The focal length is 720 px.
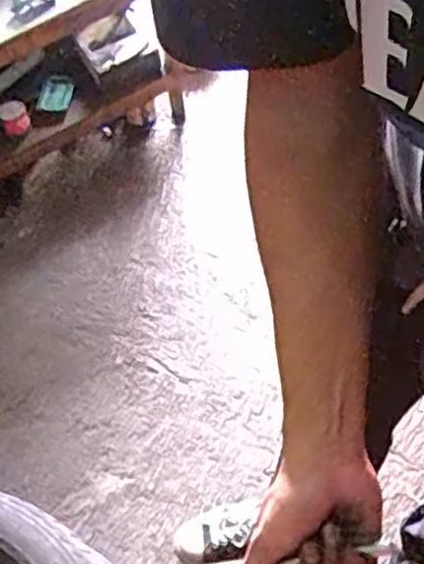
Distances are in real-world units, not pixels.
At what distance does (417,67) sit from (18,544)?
2.217ft

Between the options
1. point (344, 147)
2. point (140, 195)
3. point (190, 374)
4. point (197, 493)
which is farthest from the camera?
point (140, 195)

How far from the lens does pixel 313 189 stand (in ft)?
1.67

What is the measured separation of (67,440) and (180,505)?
27.3 cm

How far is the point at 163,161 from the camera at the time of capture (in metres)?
1.87

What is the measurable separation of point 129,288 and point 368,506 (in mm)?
1175

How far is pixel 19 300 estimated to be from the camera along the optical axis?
163.4 centimetres

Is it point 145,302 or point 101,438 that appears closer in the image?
point 101,438

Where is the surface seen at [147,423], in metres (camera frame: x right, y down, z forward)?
(-0.131, 0.284, 1.445)

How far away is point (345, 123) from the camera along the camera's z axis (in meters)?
0.50

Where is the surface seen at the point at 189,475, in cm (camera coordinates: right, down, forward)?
(-4.3, 36.7, 136.7)

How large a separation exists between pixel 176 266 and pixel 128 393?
13.44 inches

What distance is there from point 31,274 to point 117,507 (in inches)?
23.86

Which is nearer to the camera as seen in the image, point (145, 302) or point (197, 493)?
point (197, 493)

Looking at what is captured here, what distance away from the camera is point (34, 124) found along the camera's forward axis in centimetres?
175.5

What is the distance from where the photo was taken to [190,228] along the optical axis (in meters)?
1.74

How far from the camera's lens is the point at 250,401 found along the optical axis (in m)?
1.44

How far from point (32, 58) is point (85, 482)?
1.02 metres

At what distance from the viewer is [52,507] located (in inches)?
53.13

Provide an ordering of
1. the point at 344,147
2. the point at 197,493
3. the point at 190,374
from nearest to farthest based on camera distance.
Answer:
the point at 344,147, the point at 197,493, the point at 190,374

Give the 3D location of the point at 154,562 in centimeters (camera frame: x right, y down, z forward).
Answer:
(-10.2, 49.3, 127.2)

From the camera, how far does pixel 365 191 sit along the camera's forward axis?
506 millimetres
